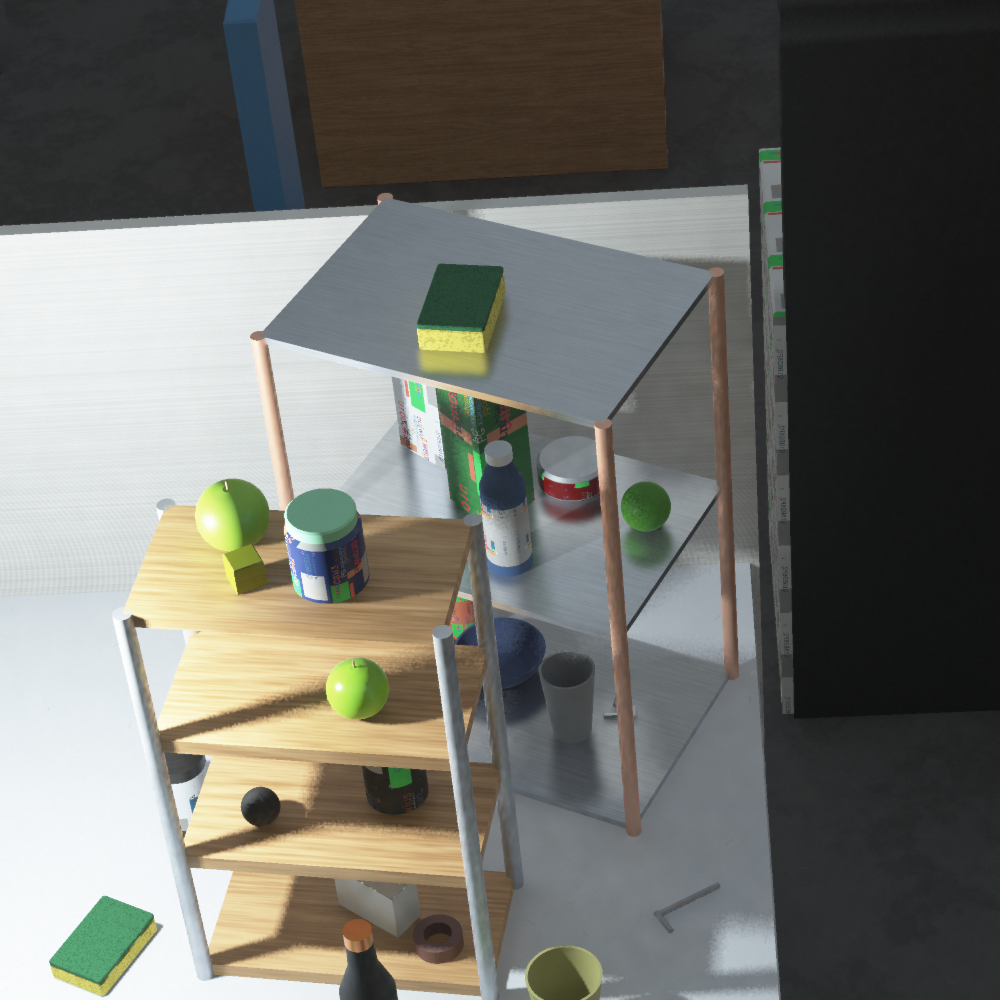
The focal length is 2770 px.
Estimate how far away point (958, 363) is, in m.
3.802
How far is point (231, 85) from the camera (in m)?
5.817
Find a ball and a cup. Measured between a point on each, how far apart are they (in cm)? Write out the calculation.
Ball: pixel (260, 806), depth ≈ 297.0 cm
Cup: pixel (569, 694), depth ≈ 325.1 cm
Gap in the image plane ≈ 35.3 cm
Depth gap = 325.1 - 297.0 = 28.1 cm
Total distance = √(gap in the image plane² + depth gap²) = √(35.3² + 28.1²) = 45.1 cm
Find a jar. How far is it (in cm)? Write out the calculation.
Position in the image: (326, 546)
Opposite edges: (316, 489), (335, 602)
Apparent size = √((335 - 316)² + (602 - 489)²) = 115 px
Real size ≈ 11.3 cm
Depth = focal length · real size / apparent size = 2770 · 11.3 / 115 = 272.2 cm
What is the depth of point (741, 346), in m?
3.328
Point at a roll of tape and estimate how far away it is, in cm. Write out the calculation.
Position in the image: (442, 949)
Opposite edges: (414, 942), (462, 935)
Apparent size = √((462 - 414)² + (942 - 935)²) = 49 px
Real size ≈ 5.3 cm
Depth = focal length · real size / apparent size = 2770 · 5.3 / 49 = 299.6 cm
